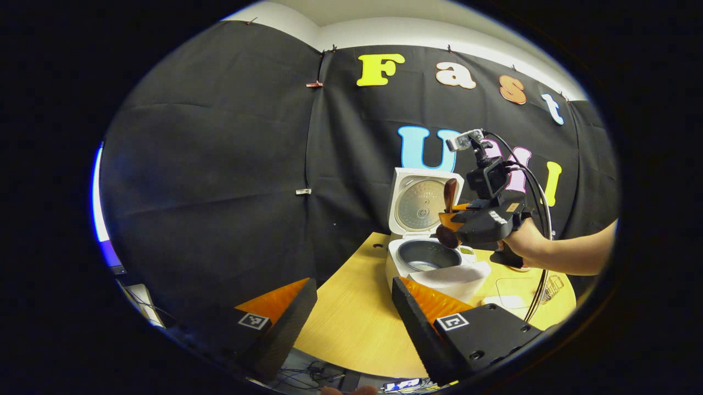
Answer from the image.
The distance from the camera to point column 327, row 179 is 38.0 in.
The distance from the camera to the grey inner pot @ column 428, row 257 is 21.5 in.
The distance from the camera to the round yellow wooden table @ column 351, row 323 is 13.2 in.
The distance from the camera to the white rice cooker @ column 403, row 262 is 16.8 in.
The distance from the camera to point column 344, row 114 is 33.6 in.
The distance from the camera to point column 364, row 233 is 39.6 in.
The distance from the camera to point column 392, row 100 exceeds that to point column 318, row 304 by 14.2 in.
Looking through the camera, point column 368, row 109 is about 32.1 in away.
